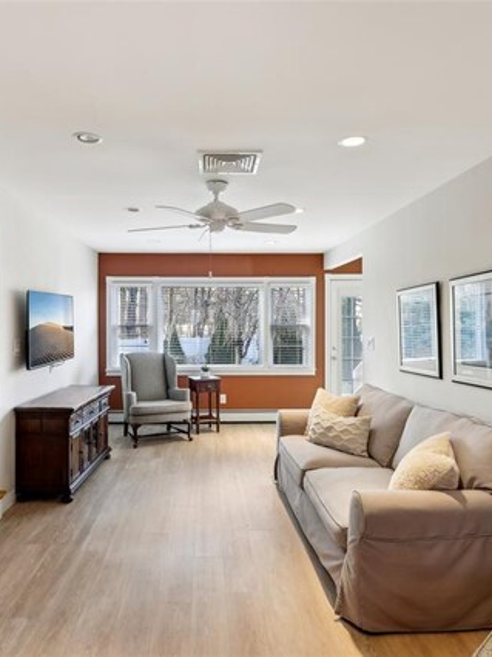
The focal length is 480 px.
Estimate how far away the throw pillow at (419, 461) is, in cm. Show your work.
Edges: (389, 479), (459, 479)
True size ≈ 36.2 cm
Apparent size = 459 - 389 = 70 px
Distance = focal length · true size / apparent size = 480 · 36.2 / 70 = 248.2 cm
